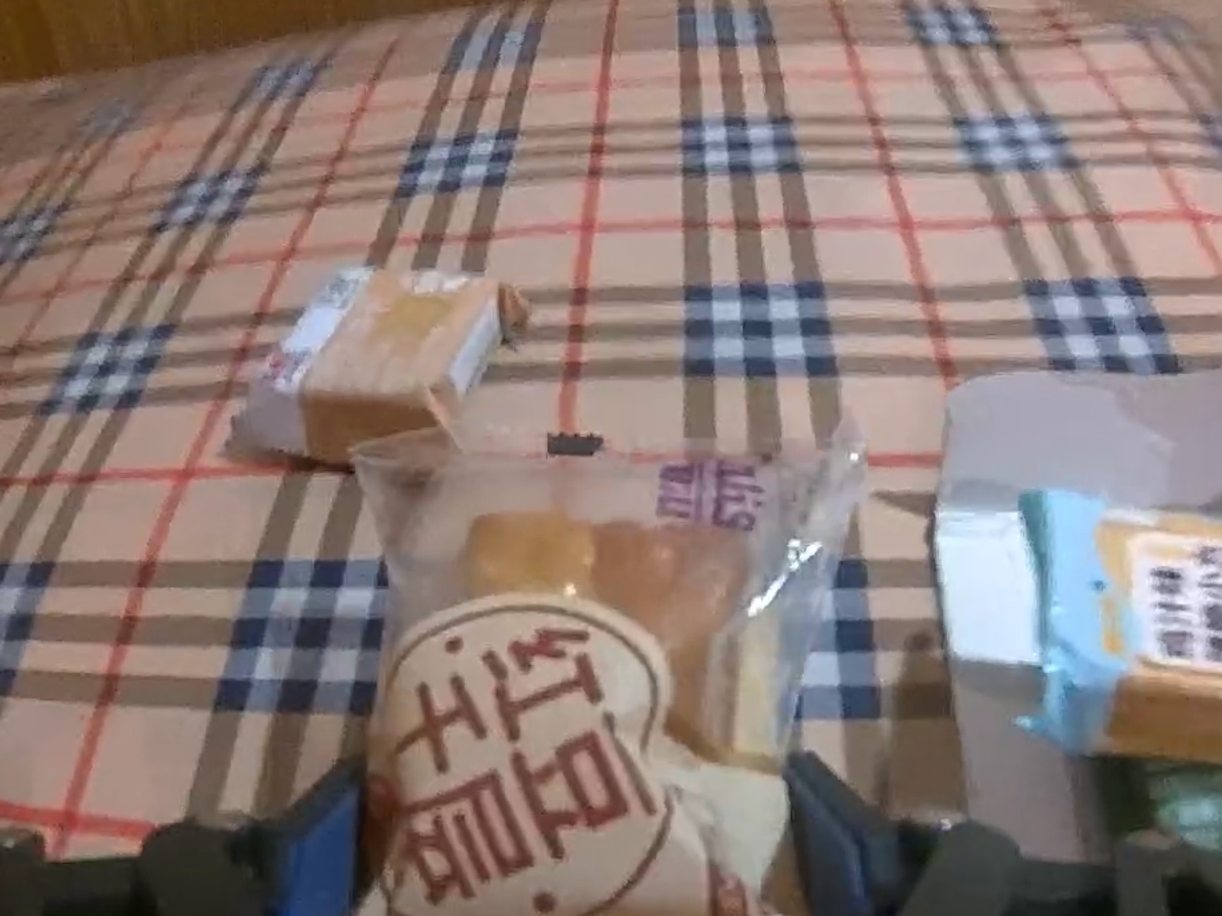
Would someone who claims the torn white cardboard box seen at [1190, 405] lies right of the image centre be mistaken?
no
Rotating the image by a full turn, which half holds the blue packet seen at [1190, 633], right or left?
right
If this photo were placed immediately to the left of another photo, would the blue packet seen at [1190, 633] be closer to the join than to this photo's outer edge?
yes
